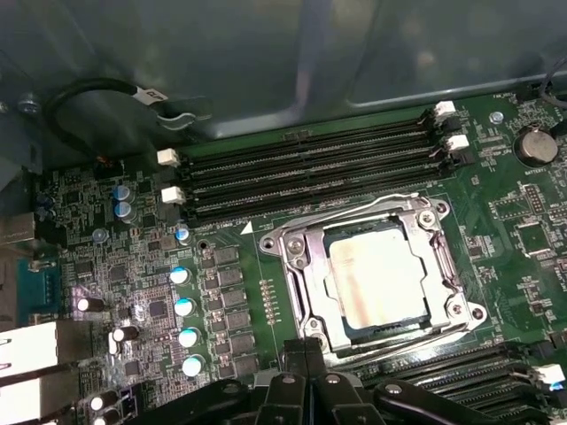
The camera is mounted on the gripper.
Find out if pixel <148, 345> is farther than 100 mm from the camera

Yes.

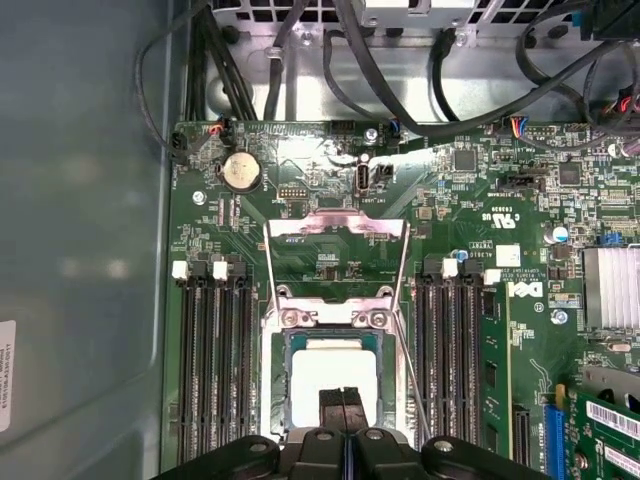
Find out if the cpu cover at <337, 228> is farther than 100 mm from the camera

Yes.

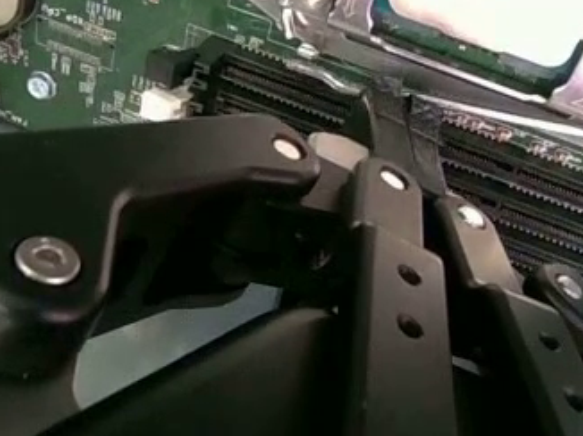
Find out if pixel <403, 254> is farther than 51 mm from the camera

Yes.

